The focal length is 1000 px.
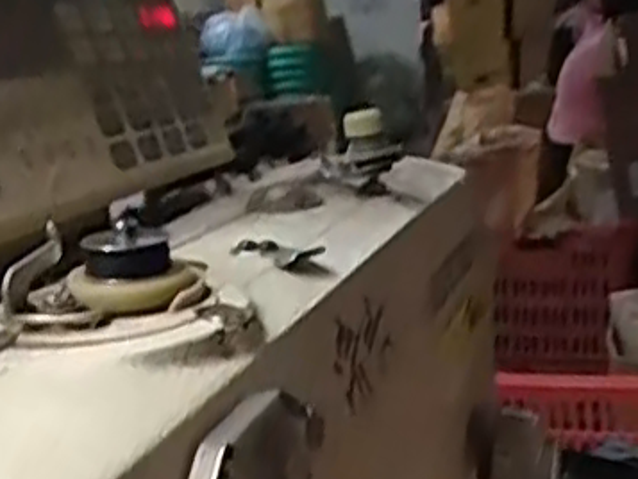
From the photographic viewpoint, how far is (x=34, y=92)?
0.321 m

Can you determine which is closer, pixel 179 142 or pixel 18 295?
pixel 18 295

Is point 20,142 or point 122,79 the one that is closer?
point 20,142

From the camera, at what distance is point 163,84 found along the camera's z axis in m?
0.401

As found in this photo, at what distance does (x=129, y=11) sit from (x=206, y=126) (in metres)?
0.061

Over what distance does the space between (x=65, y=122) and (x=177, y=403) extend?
167mm

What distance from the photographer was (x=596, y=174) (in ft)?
9.295

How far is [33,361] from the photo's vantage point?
201 millimetres

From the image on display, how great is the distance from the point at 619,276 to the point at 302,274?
1.870 metres

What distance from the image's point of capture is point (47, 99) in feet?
1.069

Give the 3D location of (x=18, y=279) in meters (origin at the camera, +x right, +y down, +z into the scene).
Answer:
(-0.065, 0.009, 0.216)

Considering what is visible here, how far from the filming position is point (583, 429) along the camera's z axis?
1.014 metres

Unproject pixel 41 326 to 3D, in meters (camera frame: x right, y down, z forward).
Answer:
(-0.059, 0.018, 0.213)

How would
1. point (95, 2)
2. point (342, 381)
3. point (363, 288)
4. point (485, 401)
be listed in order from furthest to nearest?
point (485, 401), point (95, 2), point (363, 288), point (342, 381)

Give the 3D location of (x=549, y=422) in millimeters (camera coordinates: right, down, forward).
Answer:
(233, 185, 1019)

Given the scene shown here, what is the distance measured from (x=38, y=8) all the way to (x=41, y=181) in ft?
0.207

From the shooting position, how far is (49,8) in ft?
1.108

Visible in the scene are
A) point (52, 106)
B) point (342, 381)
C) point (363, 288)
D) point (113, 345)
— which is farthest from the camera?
point (52, 106)

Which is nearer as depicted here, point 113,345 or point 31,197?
point 113,345

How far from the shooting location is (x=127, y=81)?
0.377 m

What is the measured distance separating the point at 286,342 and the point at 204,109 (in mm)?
214

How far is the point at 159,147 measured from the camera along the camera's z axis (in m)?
0.387
